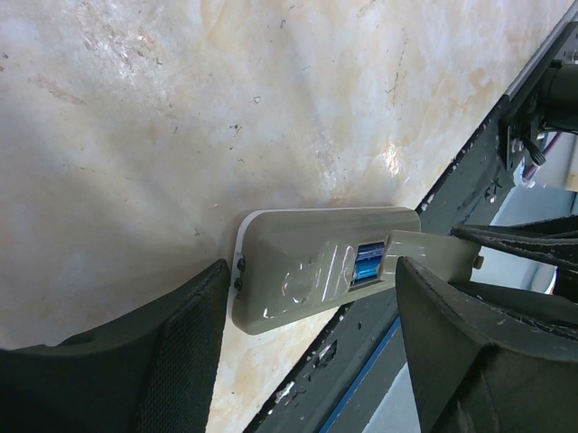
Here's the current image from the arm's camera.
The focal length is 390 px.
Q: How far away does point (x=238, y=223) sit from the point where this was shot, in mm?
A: The depth of point (x=238, y=223) is 153 mm.
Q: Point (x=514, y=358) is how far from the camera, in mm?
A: Point (x=514, y=358) has a depth from the camera of 61 mm.
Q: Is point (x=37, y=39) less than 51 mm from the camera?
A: no
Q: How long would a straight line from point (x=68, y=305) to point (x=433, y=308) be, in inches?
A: Between point (x=68, y=305) and point (x=433, y=308), the distance is 4.1 in.
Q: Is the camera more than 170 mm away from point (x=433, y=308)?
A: no
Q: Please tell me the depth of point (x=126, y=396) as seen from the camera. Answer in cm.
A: The distance from the camera to point (x=126, y=396) is 6.5 cm.
